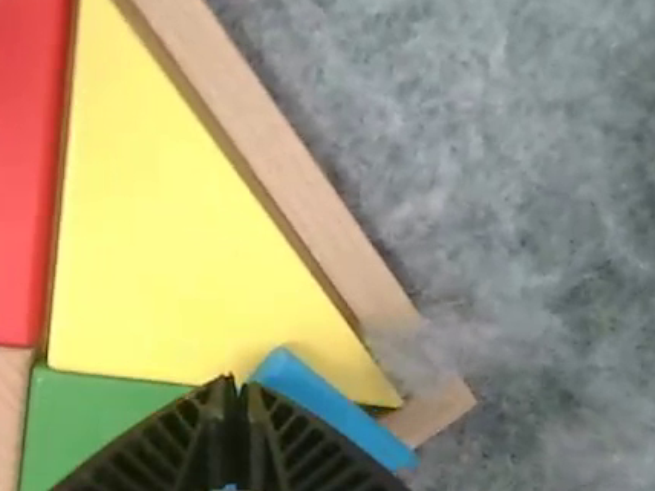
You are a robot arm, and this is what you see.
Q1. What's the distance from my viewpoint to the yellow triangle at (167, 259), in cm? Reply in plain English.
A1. The range from the camera to the yellow triangle at (167, 259) is 12.4 cm.

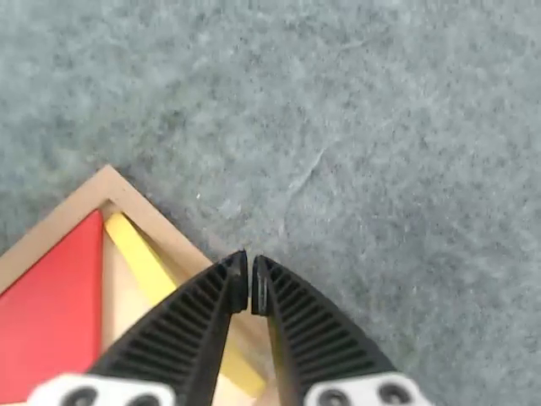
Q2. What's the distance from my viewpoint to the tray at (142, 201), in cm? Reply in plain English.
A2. The range from the camera to the tray at (142, 201) is 15.7 cm.

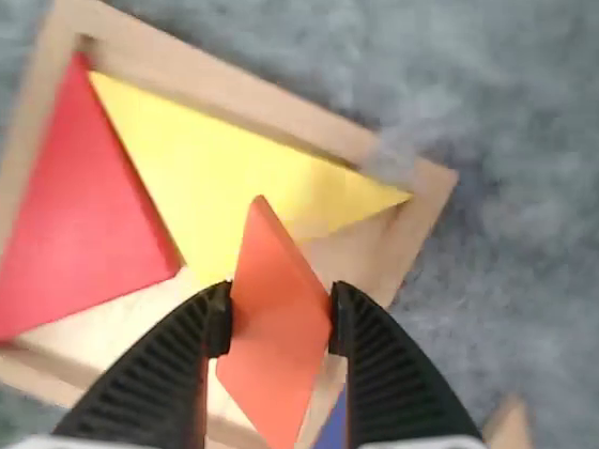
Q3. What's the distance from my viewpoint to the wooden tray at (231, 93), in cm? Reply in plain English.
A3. The range from the camera to the wooden tray at (231, 93) is 13.4 cm.

